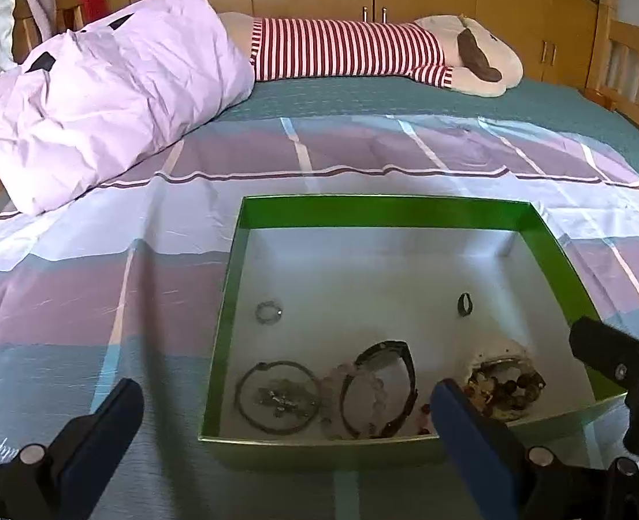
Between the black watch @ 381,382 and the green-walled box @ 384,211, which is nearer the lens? The black watch
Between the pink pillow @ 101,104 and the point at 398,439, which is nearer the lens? The point at 398,439
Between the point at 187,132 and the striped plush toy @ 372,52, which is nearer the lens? The point at 187,132
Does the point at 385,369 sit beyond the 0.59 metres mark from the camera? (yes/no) No
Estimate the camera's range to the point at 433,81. Around 81.9 centimetres
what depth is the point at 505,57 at Around 80.6 centimetres
